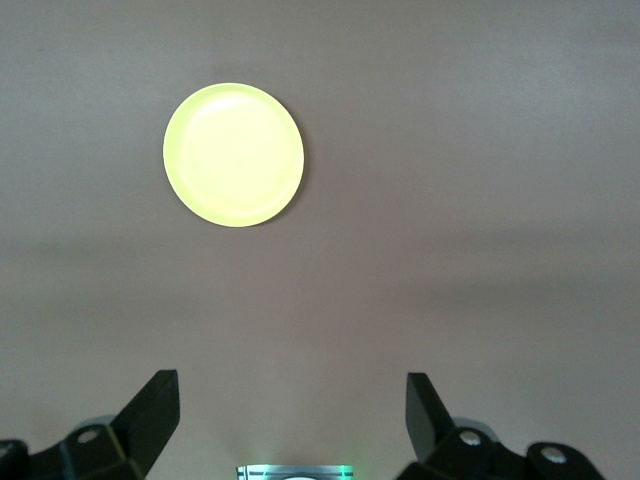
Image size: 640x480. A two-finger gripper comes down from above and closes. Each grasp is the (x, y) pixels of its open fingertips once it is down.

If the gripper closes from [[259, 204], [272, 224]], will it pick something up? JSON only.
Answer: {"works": true}

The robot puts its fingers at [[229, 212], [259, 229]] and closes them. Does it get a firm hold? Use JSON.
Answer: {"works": false, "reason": "slips"}

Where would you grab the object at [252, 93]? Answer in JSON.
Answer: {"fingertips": [[222, 76], [227, 106]]}

